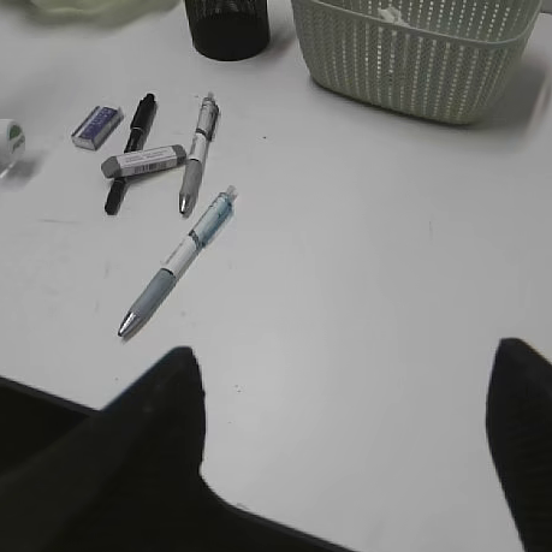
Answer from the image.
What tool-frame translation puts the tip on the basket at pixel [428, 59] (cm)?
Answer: Looks like 7.0 cm to the right, 2.9 cm up and 38.9 cm forward.
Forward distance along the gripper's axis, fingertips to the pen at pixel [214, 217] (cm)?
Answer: Around 31.8 cm to go.
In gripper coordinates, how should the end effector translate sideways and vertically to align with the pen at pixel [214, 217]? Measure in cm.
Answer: In the tool frame, pointing the fingers straight at the pen at pixel [214, 217] calls for a shift of 9.4 cm to the left and 7.5 cm down.
